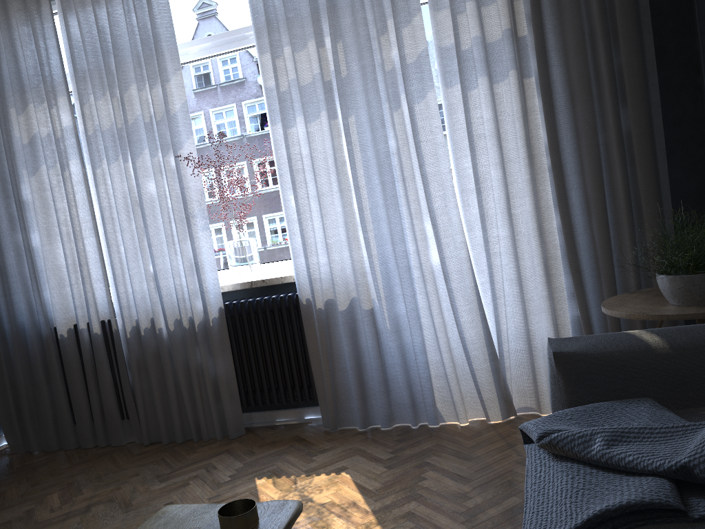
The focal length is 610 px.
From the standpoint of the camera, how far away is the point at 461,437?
9.28 ft

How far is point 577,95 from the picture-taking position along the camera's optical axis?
2.75m

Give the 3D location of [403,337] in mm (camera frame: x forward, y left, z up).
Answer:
(3075, -258, -320)

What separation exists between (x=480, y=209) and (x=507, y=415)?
1008 millimetres

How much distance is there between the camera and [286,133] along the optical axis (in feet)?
10.1

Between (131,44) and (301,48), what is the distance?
0.94 metres

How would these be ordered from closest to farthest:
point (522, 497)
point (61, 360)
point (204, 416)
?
point (522, 497), point (204, 416), point (61, 360)

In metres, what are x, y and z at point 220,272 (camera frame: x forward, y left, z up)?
(3.69, 0.80, 0.01)

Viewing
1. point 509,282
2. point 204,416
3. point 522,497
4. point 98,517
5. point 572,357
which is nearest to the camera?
point 572,357

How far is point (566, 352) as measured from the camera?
5.91 ft

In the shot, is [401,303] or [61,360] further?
[61,360]

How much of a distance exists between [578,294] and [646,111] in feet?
2.82

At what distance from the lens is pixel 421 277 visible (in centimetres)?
300

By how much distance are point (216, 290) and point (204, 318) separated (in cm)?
18

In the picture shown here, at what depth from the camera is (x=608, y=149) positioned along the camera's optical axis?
2759mm

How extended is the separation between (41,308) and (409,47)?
8.32ft

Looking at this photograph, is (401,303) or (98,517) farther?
(401,303)

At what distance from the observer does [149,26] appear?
10.6 ft

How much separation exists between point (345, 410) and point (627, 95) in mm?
2028

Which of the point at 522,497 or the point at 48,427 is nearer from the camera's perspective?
the point at 522,497

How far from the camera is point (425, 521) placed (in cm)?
211

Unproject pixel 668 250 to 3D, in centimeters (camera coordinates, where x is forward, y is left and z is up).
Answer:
(207, -107, 8)

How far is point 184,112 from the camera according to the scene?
3.24 metres
